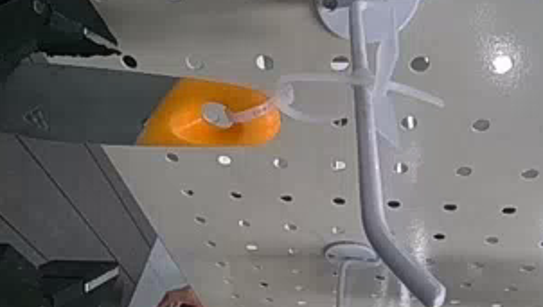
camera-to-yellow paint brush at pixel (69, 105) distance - 10.6 centimetres
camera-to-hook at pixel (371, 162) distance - 7.8 centimetres
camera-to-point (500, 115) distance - 15.2 centimetres
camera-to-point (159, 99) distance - 10.2 centimetres
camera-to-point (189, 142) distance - 10.6 centimetres
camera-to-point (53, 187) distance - 54.8 centimetres
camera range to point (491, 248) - 21.9 centimetres
